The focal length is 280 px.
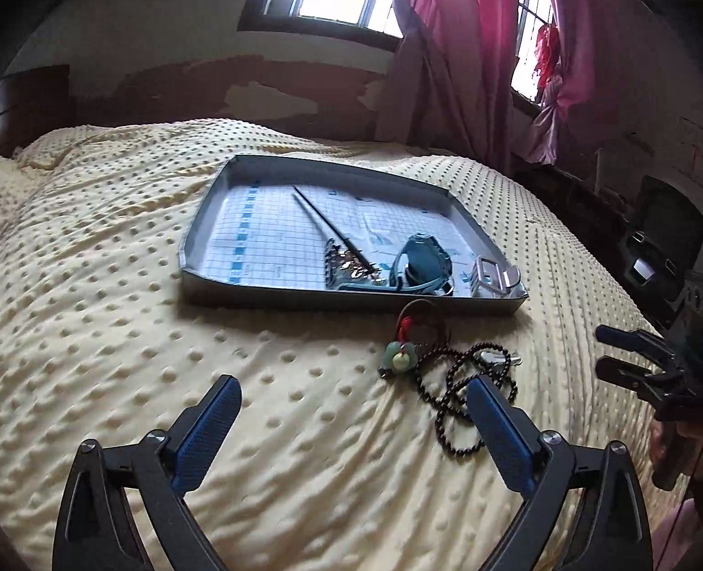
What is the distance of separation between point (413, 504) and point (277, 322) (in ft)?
0.492

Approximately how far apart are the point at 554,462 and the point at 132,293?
25.9 centimetres

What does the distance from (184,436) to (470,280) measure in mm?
318

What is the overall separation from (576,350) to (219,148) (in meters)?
0.602

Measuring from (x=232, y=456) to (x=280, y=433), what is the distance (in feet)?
0.096

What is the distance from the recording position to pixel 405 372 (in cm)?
19.1

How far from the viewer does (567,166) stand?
1.016m

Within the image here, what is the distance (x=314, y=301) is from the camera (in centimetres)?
20.1

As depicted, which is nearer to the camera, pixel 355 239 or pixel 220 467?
pixel 220 467

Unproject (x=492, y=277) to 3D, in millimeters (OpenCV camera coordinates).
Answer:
(157, -11, 285)

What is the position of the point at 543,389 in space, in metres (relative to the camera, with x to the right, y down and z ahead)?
(0.170, 0.090, 0.191)

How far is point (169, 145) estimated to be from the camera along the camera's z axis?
377 millimetres

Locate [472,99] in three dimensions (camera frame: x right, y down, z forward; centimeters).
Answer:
(49.2, -77.1, 88.0)

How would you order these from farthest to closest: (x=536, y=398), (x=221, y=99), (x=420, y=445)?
(x=221, y=99) > (x=536, y=398) > (x=420, y=445)

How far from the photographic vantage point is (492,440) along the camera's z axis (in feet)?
0.259

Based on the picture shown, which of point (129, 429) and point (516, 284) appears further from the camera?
point (516, 284)

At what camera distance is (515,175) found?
1167 millimetres

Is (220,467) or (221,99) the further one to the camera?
(221,99)

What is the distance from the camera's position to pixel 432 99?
930 mm

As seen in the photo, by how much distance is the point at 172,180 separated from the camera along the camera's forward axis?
29.3 cm

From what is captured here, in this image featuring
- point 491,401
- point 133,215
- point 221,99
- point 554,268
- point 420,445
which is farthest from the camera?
point 221,99

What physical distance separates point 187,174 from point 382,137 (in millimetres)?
866

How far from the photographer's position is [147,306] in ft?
0.546
